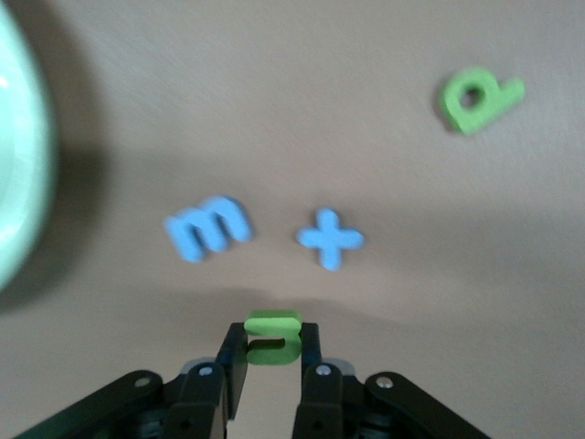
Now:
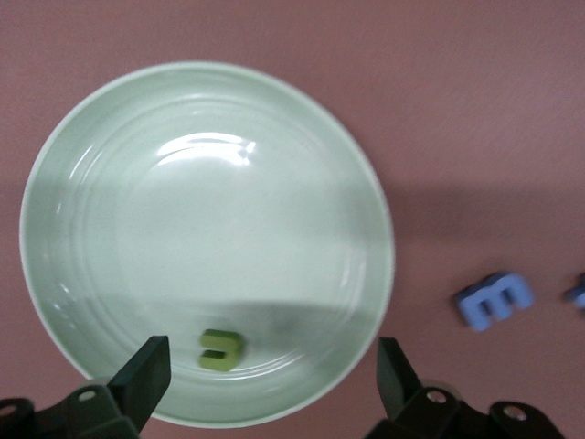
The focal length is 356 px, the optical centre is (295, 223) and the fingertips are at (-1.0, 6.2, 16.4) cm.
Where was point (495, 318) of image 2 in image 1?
[206, 248]
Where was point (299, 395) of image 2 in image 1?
out of view
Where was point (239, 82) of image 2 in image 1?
out of view
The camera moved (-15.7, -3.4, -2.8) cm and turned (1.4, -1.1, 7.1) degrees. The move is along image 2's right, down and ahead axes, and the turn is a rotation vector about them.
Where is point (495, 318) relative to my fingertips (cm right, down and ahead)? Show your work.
Same point in image 1: (206, 248)
Lens distortion: small
Corrected for the turn = (206, 248) rotated by (-1.4, 1.1, -7.1) degrees = (217, 267)
Shift in x = 217 − 495 = -278 px
Pixels from centre = 217 − 295 = -78 px
Depth = (focal length × move right − pixels from centre × move ahead) ÷ shift = (356 × (-15.7) − (-78) × (-2.8)) ÷ (-278) = (-5589.2 − 218.4) ÷ (-278) = -5807.6 ÷ (-278) = 20.9 cm
Right of the camera ≈ 11.9 cm
Down from the camera ≈ 5.7 cm
Offset = (right, down, depth) − fingertips = (11.9, 5.7, 20.9) − (-1.0, 6.2, 16.4) = (12.9, -0.5, 4.5) cm
Between the fingers? no
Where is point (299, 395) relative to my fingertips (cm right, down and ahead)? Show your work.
Same point in image 1: out of view, so can't triangulate
Depth ≈ 20.1 cm
Right of the camera = (x − centre x) × depth ÷ focal length = (299 − 295) × 20.1 ÷ 356 = 0.2 cm
Down from the camera = (y − centre y) × depth ÷ focal length = (395 − 223) × 20.1 ÷ 356 = 9.7 cm
Offset = (right, down, depth) − fingertips = (0.2, 9.7, 20.1) − (-1.0, 6.2, 16.4) = (1.2, 3.5, 3.7) cm
Between the fingers? no
